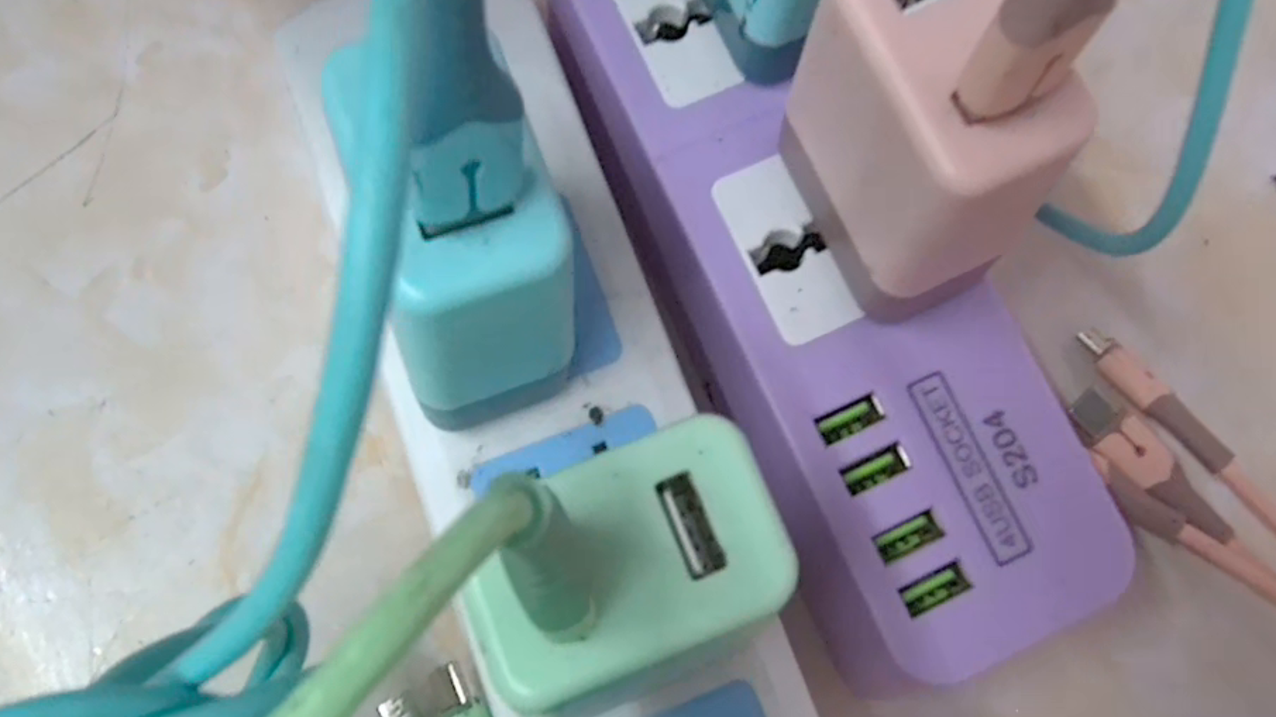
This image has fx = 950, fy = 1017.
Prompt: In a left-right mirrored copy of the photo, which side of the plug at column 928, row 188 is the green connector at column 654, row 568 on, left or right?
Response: right

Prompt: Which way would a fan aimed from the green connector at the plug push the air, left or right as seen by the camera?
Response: right

